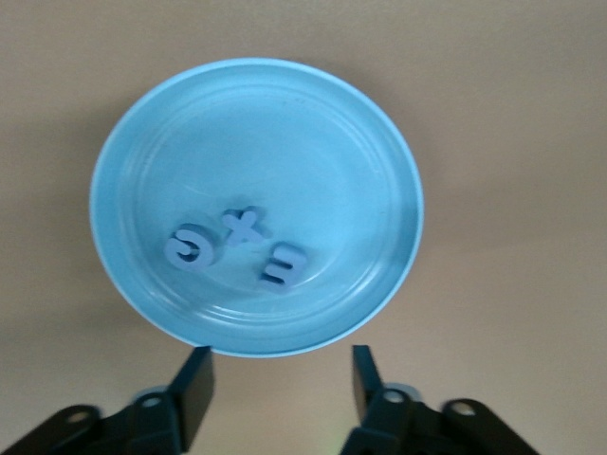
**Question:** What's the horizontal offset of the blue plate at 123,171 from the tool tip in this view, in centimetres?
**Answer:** left: 9.2

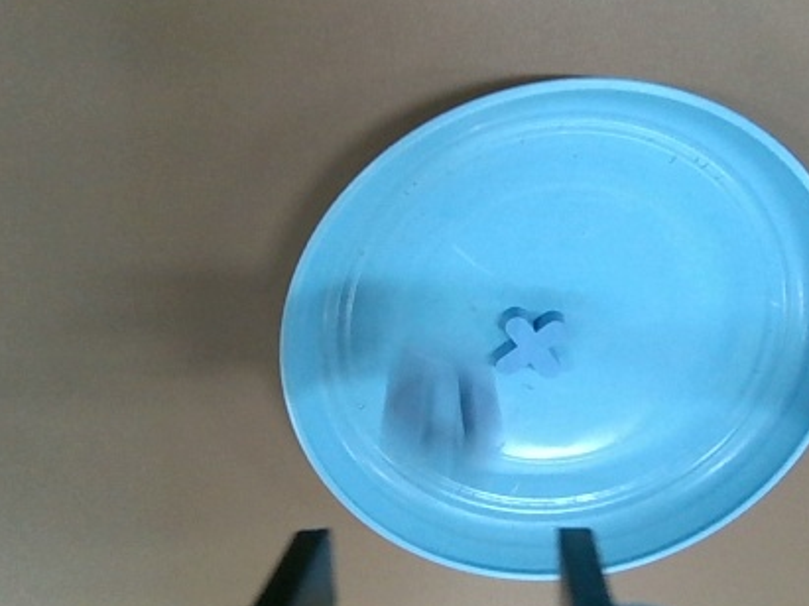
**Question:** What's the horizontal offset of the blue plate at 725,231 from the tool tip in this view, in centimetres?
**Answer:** right: 9.2

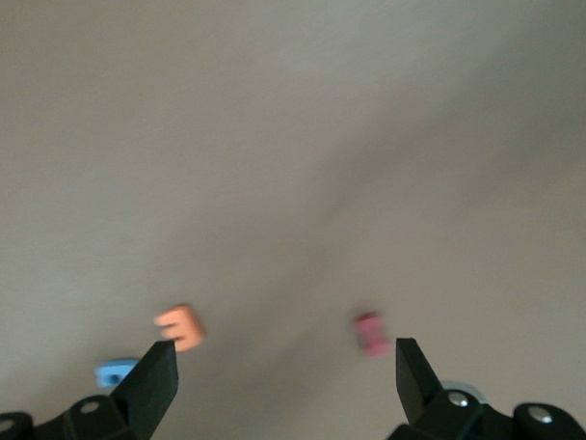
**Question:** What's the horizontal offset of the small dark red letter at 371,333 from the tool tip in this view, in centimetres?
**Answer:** right: 5.8

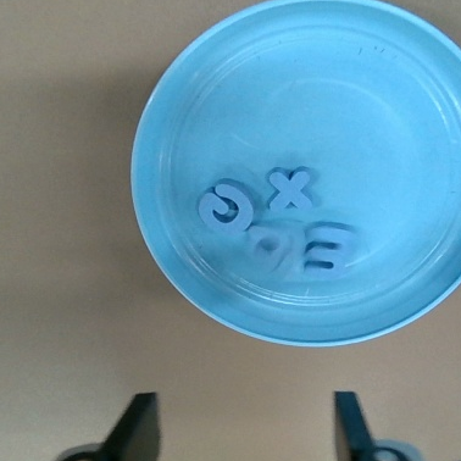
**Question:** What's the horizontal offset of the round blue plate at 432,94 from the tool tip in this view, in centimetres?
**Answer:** right: 9.1

